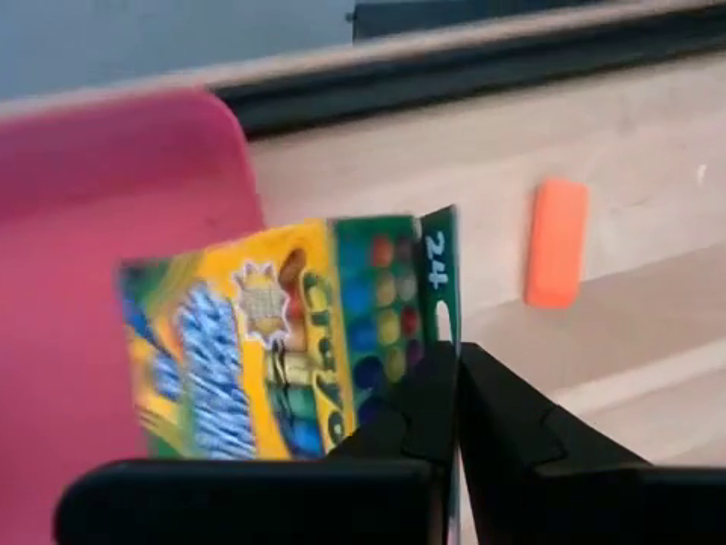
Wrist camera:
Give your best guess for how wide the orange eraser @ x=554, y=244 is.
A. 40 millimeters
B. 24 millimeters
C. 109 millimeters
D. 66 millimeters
B
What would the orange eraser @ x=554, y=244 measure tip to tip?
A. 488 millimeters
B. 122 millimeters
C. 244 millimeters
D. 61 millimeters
D
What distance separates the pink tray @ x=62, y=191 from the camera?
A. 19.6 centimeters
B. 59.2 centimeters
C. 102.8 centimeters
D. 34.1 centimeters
A
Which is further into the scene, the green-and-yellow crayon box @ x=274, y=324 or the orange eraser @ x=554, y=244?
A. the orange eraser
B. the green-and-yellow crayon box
A
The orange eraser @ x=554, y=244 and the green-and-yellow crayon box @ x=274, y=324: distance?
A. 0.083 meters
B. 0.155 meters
B
